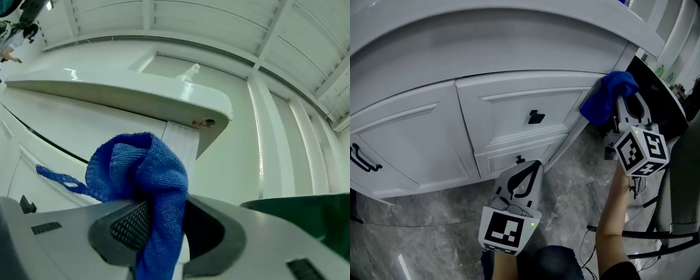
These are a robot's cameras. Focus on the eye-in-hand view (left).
From where the camera sits, does the cloth at 148,171 lie nearer than the point at 183,102?
Answer: Yes
distance the point at 183,102 and the point at 128,96
Measure in metres.
Answer: 0.076 m
From where the camera is, is the point at 226,182 the more distant one compared to the point at 128,96?
Answer: Yes
Estimate the distance between the camera and the point at 166,118. Measure in metres.
Answer: 0.161 m
I want to know how far the point at 176,43 is from the camera. Measure in metres.
Answer: 1.583 m
Compute the depth of the point at 173,109 in camera coordinates. Measure in metres.
Answer: 0.145 m
